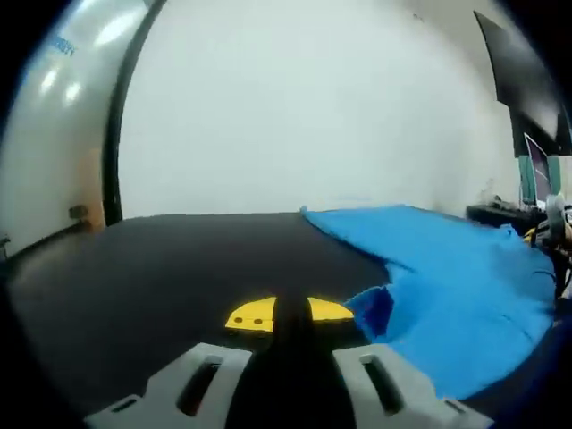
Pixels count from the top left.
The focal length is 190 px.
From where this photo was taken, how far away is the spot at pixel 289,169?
~61.1 cm

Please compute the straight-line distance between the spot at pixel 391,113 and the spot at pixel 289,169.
~52.5 cm

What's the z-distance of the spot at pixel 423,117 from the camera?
~68.9 cm

